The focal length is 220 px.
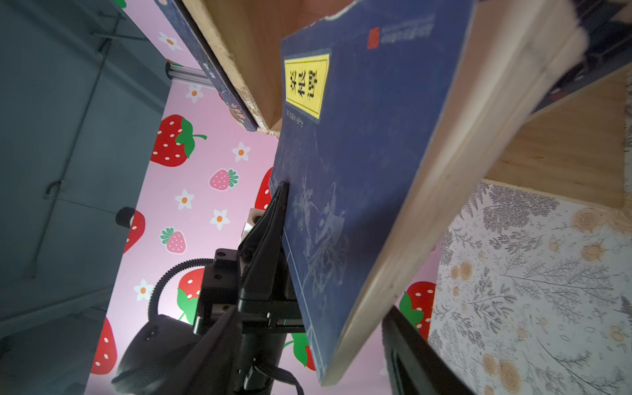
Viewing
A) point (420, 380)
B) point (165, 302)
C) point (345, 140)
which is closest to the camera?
point (420, 380)

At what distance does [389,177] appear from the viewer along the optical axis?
0.063 meters

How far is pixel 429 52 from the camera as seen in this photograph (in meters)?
0.052

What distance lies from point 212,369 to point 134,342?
0.172m

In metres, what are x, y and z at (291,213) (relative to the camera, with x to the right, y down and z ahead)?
(-0.013, 0.012, 0.143)

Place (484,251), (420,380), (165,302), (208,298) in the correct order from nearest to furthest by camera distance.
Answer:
(420,380) → (208,298) → (484,251) → (165,302)

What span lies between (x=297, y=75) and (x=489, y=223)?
495mm

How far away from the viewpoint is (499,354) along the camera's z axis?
36.4 centimetres

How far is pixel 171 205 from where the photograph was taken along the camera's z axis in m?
0.723

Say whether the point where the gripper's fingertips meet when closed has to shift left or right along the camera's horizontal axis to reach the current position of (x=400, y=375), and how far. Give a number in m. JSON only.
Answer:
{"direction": "right", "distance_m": 0.032}

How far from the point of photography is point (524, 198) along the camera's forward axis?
1.247 ft

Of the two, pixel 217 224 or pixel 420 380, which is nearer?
pixel 420 380

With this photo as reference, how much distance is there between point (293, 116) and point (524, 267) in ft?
1.427

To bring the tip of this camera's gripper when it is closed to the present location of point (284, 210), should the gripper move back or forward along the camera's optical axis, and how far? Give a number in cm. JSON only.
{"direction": "forward", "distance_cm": 5.8}

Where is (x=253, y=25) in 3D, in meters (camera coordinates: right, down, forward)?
(-0.050, -0.133, 0.188)

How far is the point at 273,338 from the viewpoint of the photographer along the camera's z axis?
16.7 cm

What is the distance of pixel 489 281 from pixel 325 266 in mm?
475

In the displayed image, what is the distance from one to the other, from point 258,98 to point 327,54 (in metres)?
0.138

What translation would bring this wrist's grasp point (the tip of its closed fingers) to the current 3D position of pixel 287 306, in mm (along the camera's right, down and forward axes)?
(-18, 24, 62)

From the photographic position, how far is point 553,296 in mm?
302

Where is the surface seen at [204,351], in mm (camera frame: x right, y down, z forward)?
(-34, 46, 69)

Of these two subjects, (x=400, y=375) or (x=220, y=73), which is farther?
(x=220, y=73)

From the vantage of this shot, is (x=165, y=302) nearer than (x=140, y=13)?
No

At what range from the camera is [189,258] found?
2.301 feet

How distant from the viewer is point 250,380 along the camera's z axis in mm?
168

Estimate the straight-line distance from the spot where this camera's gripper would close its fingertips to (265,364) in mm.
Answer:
110
